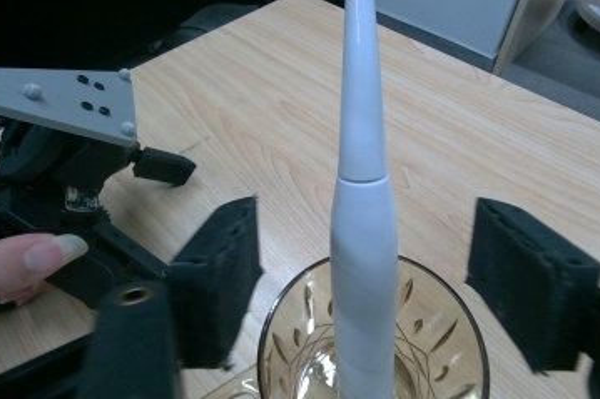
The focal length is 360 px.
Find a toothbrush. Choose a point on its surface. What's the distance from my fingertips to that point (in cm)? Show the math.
Where the fingertips would meet: pixel (362, 219), depth ~ 11.2 cm
Toothbrush: pixel (365, 232), depth ~ 8.6 cm
Forward = object depth - fingertip depth = 8.6 - 11.2 = -2.6 cm
Right of the fingertips ~ -0.1 cm
Down from the fingertips ~ 0.2 cm
Straight-line distance = sqrt(forward**2 + right**2 + down**2) = sqrt((-2.6)**2 + (-0.1)**2 + 0.2**2) = 2.6 cm
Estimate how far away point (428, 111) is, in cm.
34.9
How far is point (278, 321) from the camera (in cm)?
13.9
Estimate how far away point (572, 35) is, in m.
1.476
